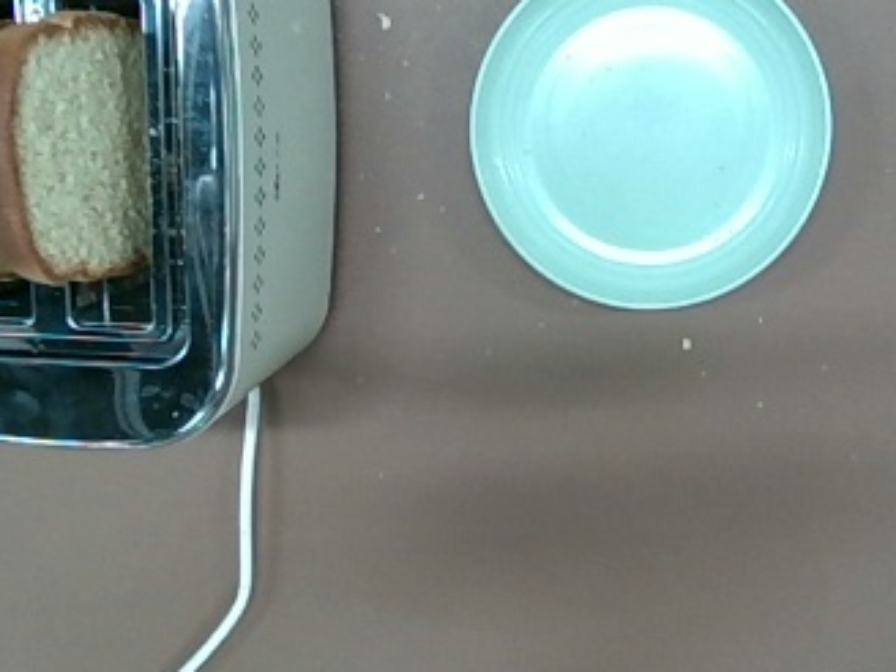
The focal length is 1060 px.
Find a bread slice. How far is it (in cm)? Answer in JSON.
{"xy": [61, 105], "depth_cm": 40.6}
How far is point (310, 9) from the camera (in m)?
0.543
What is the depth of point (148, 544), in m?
0.663
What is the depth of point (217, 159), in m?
0.437
